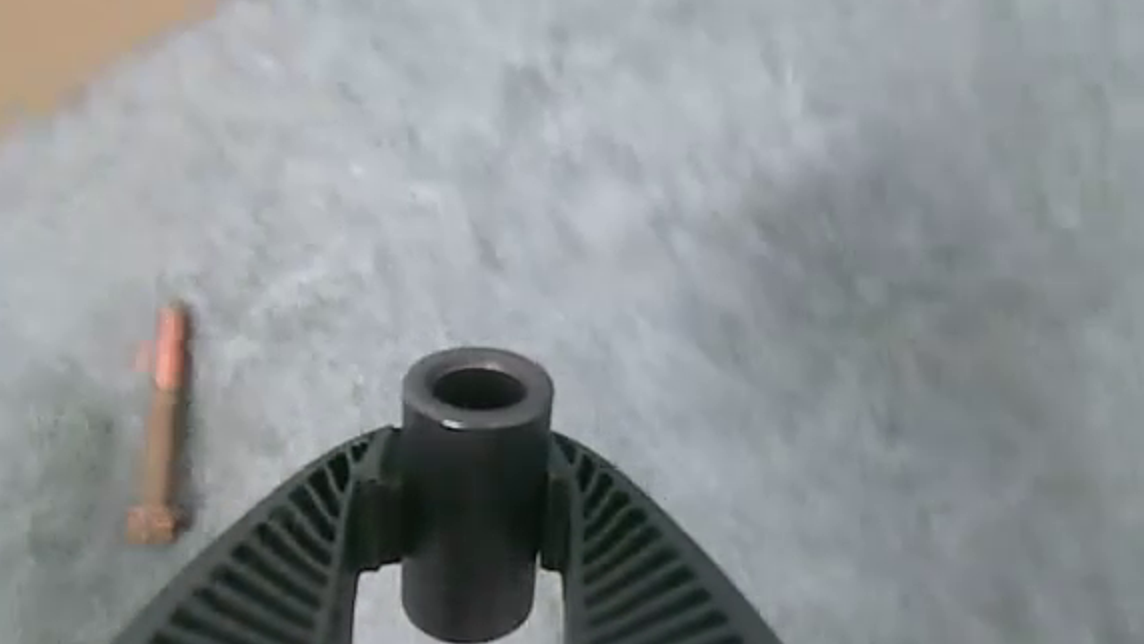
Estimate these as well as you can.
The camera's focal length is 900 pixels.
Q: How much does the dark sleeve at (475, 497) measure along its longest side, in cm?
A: It's about 4.2 centimeters long.
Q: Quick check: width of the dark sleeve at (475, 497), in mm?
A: Maybe 18 millimeters.
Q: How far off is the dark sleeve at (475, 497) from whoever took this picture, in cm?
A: 11.5 centimeters from the camera.
